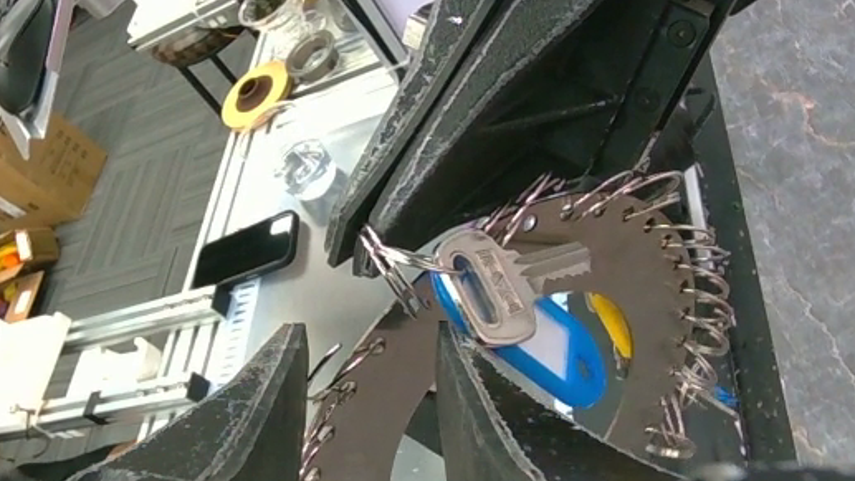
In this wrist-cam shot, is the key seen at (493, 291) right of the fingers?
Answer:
yes
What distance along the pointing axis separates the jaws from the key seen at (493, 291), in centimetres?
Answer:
about 1.4 centimetres
